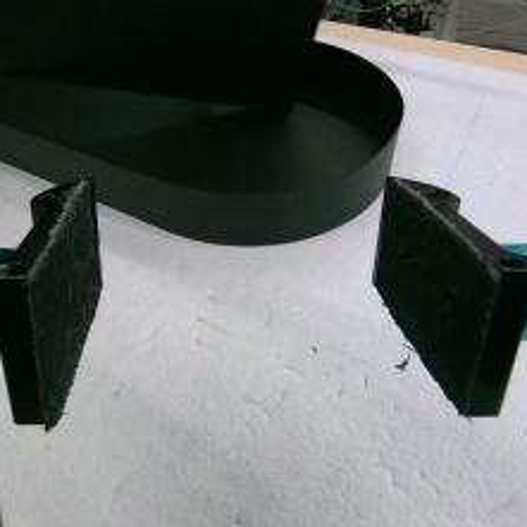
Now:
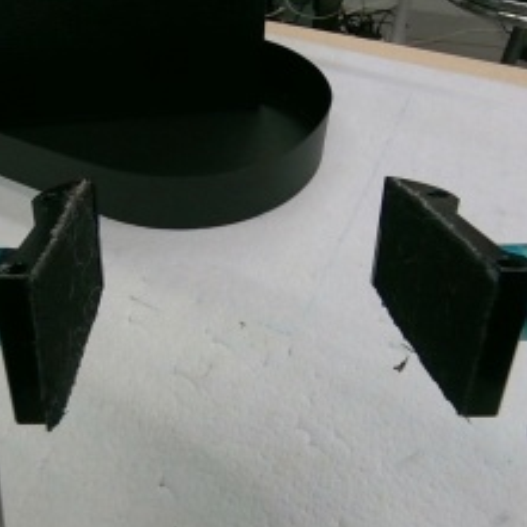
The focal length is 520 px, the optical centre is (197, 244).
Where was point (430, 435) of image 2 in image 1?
[524, 480]
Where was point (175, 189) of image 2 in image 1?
[242, 206]
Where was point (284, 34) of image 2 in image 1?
[341, 34]
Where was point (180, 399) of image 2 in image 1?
[253, 429]
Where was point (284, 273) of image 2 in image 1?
[357, 295]
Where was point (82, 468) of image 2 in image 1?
[155, 500]
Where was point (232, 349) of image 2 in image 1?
[305, 377]
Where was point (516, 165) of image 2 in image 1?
out of view
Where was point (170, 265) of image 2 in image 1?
[236, 285]
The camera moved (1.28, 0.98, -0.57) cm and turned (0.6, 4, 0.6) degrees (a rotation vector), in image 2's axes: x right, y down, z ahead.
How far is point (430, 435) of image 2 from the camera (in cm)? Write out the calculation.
In image 1: (524, 480)
Lens distortion: small
Without the rotation = (524, 480) rotated by (-0.6, -4, -0.6) degrees = (479, 474)
Shift in x = 479 - 430 = 49 px
Pixels from centre = 479 - 197 = 282 px
Depth = (focal length * move right - pixels from centre * move ahead) / shift = (520 * 1.28 - 282 * (-0.57)) / 49 = (665.6 - (-160.74)) / 49 = 826.34 / 49 = 16.9 cm
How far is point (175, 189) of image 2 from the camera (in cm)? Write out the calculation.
In image 1: (242, 206)
Lens distortion: small
Without the rotation = (242, 206) rotated by (-0.6, -4, -0.6) degrees = (205, 211)
Shift in x = 205 - 175 = 30 px
Pixels from centre = 205 - 197 = 8 px
Depth = (focal length * move right - pixels from centre * move ahead) / shift = (520 * 1.28 - 8 * (-0.57)) / 30 = (665.6 - (-4.56)) / 30 = 670.16 / 30 = 22.3 cm
